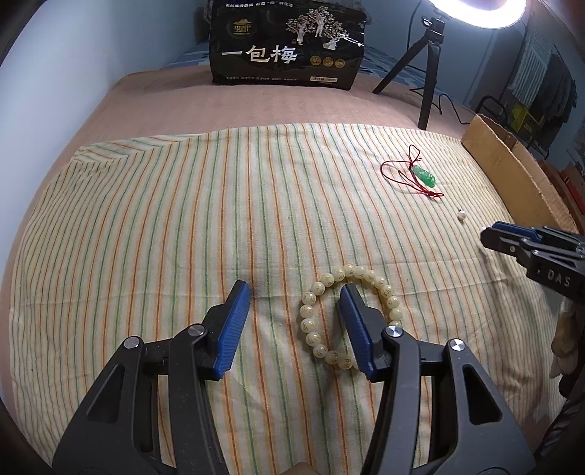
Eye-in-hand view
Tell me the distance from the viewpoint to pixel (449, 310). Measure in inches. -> Measured from the camera, pixel (449, 310) is 4.7 in away.
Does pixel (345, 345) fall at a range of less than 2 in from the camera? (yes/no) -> no
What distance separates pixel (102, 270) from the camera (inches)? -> Measured from the camera, pixel (102, 270) is 4.1 in away.
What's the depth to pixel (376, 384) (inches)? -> As far as I can tell, pixel (376, 384) is 3.7 in from the camera.
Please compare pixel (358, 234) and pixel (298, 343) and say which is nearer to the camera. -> Of the two, pixel (358, 234) and pixel (298, 343), the one nearest the camera is pixel (298, 343).
